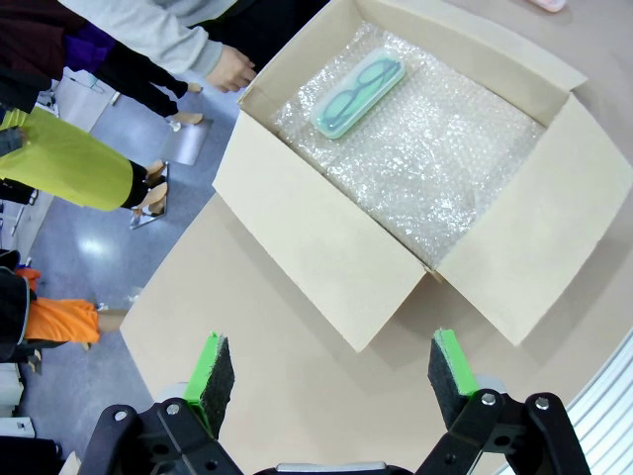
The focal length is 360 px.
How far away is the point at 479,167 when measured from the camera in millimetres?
411

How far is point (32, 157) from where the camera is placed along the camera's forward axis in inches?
50.17

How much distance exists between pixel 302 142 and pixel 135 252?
1855mm

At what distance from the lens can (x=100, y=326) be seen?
150.6 centimetres

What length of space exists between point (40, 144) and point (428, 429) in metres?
1.84

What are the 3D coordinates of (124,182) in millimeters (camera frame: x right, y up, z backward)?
(-1055, 334, -1762)

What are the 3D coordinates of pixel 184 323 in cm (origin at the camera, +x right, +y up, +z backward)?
(-22.6, -13.7, -57.9)

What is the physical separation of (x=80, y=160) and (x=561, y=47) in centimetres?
191.7

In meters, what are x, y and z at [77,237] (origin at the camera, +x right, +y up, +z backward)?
(-1.908, 0.051, -2.432)

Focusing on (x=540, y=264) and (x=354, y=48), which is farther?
(x=354, y=48)

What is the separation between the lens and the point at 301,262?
43.1 centimetres

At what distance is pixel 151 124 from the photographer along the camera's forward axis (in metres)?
2.29

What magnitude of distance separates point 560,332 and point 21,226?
4758 millimetres

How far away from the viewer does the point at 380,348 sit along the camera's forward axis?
0.43 meters

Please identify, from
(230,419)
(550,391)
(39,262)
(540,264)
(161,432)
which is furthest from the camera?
(39,262)

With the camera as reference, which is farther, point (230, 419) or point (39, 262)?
point (39, 262)

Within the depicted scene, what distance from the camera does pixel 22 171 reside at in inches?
50.04

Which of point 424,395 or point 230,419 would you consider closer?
point 424,395

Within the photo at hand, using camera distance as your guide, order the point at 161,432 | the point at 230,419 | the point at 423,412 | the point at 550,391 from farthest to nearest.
the point at 230,419 → the point at 423,412 → the point at 550,391 → the point at 161,432

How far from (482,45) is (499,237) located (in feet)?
0.78

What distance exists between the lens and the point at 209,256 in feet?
1.91

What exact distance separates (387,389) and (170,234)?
1764 mm

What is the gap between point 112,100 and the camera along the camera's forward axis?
2710 mm
